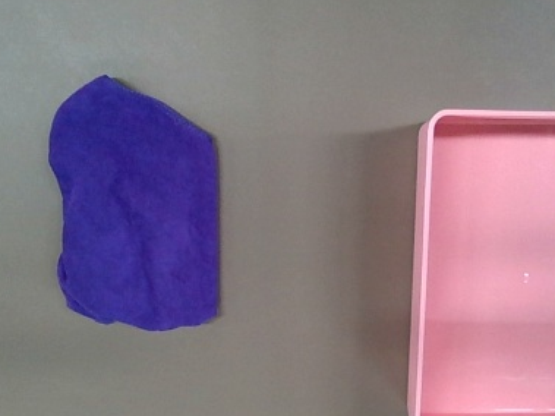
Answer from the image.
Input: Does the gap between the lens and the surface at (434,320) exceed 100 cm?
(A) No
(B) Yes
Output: (A)
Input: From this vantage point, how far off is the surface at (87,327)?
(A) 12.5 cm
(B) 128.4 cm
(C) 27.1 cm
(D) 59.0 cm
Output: (D)
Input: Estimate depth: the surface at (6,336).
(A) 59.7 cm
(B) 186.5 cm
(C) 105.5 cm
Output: (A)
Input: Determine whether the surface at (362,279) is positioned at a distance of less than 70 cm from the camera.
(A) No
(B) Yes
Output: (B)
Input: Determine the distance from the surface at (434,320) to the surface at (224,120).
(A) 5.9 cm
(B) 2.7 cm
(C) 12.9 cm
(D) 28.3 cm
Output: (D)
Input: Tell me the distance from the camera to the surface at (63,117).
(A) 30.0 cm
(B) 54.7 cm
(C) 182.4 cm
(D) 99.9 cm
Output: (B)
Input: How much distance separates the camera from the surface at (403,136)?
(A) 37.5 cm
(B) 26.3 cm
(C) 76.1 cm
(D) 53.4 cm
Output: (D)
